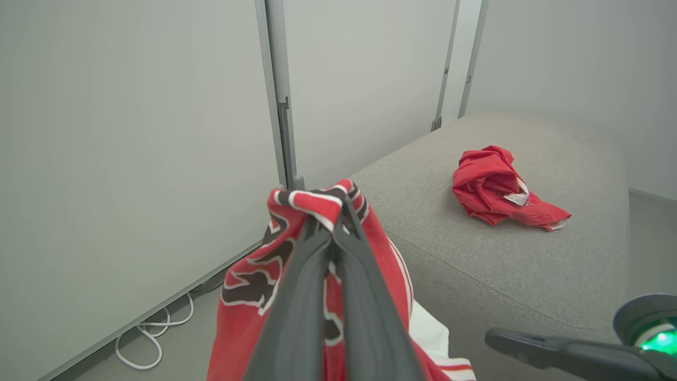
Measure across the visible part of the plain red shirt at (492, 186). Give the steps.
Real size ≈ 17.5 cm
Edges: (462, 155), (530, 226)
Size in pixels = √((530 − 462)² + (226 − 155)²) = 98 px
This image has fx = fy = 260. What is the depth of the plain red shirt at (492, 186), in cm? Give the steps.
Distance = focal length × real size ÷ size in pixels = 260 × 17.5 ÷ 98 = 46.4 cm
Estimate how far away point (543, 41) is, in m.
1.038
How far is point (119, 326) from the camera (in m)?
0.579
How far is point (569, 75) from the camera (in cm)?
101.6
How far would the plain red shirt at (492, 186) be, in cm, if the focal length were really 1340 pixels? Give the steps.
Distance = focal length × real size ÷ size in pixels = 1340 × 17.5 ÷ 98 = 239.3 cm
